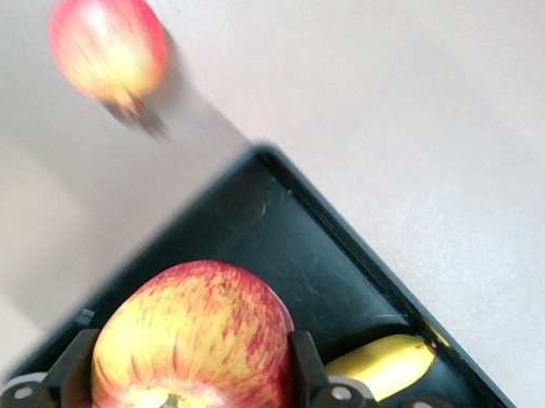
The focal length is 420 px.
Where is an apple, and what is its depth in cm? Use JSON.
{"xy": [191, 379], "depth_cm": 12.2}
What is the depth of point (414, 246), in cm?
33.3
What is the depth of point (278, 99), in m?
0.322
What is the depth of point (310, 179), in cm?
33.1
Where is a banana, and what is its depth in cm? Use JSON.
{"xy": [393, 361], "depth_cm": 31.4}
